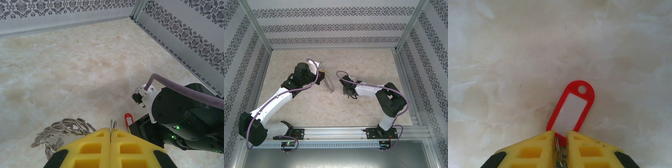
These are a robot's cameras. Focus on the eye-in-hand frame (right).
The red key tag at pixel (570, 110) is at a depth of 99mm.
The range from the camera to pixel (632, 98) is 96mm.
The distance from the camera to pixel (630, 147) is 97mm.
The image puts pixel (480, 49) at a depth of 103mm.
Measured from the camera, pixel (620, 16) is 97mm away.
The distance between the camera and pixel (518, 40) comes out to 101mm.
